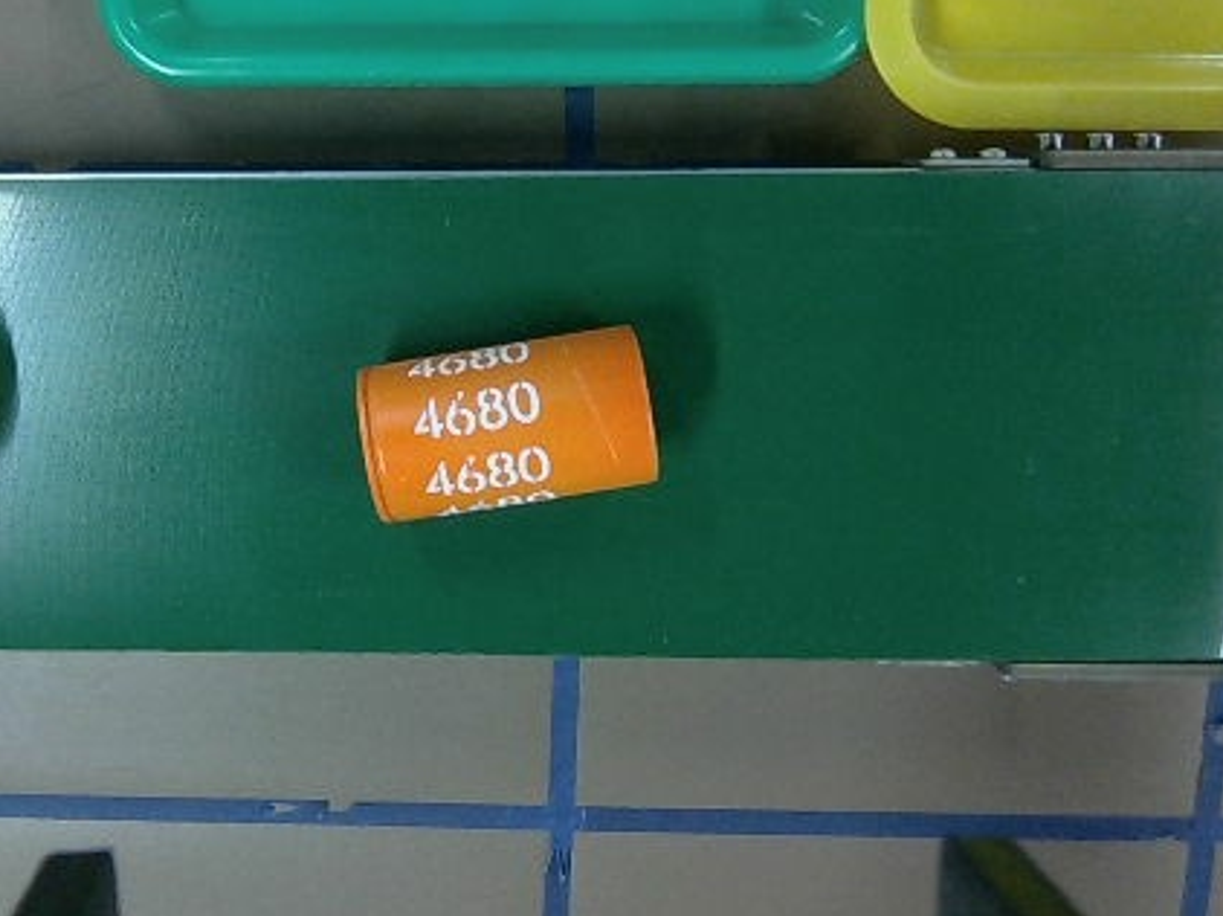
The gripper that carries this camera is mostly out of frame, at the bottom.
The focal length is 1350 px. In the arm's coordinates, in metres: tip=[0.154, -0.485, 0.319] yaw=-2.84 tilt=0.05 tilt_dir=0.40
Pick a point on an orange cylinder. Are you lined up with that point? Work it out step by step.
Orange cylinder: at (526, 418)
Going straight down, the gripper lands at: (500, 498)
Error right in the image: about 0.008 m
Error up in the image: about 0.023 m
Image right, in the arm's axes = (cos(yaw), sin(yaw)) = (cos(-2.84), sin(-2.84)) = (-0.955, -0.297)
Image up, in the arm's axes = (-sin(yaw), cos(yaw)) = (0.297, -0.955)
Move = error right * image right + error up * image up = 0.008 * (-0.955, -0.297) + 0.023 * (0.297, -0.955) = (-0.001, -0.024) m
New position = tip + move = (0.154, -0.485) + (-0.001, -0.024) = (0.153, -0.509) m
Distance to move = sqrt((-0.001)^2 + (-0.024)^2) = 0.024 m
Lined up (within 0.02 m)? 0.024 >= 0.02, so no
